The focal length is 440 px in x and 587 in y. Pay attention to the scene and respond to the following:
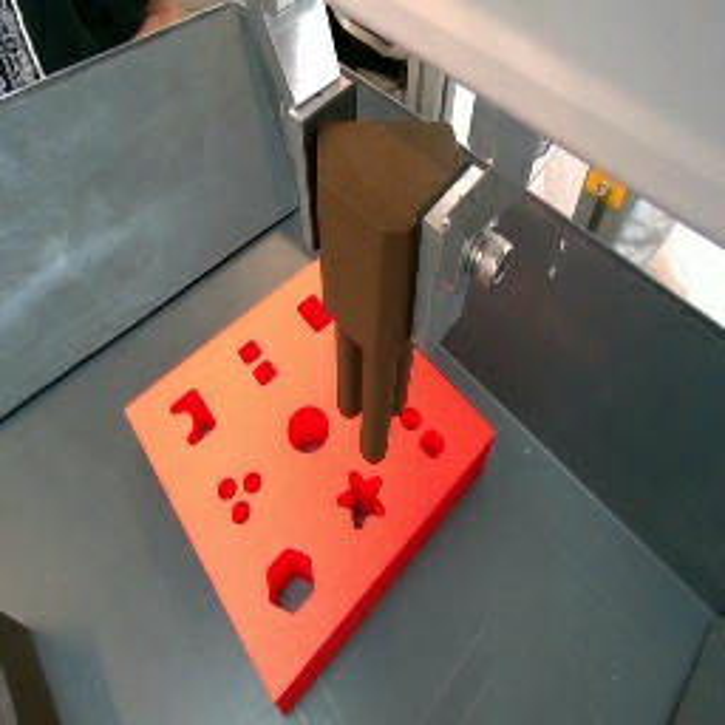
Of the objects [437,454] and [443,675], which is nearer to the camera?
[443,675]

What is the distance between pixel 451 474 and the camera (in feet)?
1.161

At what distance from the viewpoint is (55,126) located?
464mm

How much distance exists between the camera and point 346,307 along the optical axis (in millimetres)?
135

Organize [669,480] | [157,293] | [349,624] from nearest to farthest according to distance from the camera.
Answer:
[349,624]
[669,480]
[157,293]

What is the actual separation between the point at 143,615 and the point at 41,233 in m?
0.316

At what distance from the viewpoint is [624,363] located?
34.6 cm

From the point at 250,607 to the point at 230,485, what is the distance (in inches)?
3.08

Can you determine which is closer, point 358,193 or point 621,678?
point 358,193

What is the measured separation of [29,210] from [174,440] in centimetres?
26.2

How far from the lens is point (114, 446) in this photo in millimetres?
424

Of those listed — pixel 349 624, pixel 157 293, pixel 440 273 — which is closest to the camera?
pixel 440 273

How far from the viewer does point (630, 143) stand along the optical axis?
0.211 feet

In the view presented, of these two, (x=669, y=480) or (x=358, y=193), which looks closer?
(x=358, y=193)

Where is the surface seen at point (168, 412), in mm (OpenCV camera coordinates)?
(-162, 32, 383)

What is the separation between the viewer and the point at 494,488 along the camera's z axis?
40.2cm

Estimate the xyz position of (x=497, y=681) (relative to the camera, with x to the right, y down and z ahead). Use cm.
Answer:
(10.7, 17.9, 32.8)

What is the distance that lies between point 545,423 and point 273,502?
25.6 centimetres

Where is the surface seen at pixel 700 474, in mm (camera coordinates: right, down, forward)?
(260, 63, 328)

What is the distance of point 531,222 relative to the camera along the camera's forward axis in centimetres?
36.7

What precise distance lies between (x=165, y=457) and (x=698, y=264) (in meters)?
0.531

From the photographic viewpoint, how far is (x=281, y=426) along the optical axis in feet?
1.235

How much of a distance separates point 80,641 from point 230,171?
1.331 ft
